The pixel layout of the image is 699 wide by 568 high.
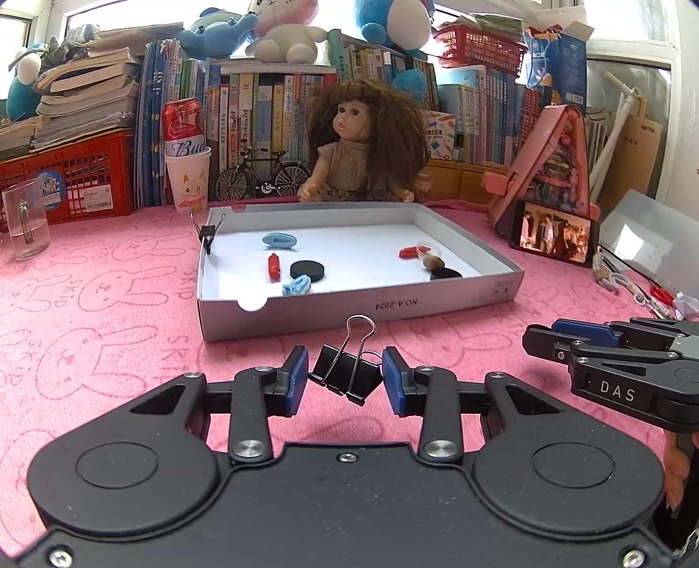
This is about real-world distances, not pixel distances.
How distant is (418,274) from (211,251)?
0.226 metres

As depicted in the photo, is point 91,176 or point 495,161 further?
point 495,161

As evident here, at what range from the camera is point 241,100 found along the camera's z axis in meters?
0.493

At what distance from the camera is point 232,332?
0.720ft

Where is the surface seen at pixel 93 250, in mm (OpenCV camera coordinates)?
(-332, -33, 331)

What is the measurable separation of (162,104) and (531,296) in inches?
23.75

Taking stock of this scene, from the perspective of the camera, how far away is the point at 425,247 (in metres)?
0.390

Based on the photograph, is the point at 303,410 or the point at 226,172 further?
the point at 226,172

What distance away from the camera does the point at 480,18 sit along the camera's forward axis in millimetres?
450

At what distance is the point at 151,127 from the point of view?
1.429 ft

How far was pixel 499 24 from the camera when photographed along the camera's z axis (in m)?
0.449

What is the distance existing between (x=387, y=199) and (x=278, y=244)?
214 mm

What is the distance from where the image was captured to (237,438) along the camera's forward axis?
0.063 m

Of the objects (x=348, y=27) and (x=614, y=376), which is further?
(x=348, y=27)

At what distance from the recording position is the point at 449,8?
0.600 meters

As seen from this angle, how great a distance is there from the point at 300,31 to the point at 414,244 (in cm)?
47.2

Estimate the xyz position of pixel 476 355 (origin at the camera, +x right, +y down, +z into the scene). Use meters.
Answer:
(0.100, 0.062, 0.234)
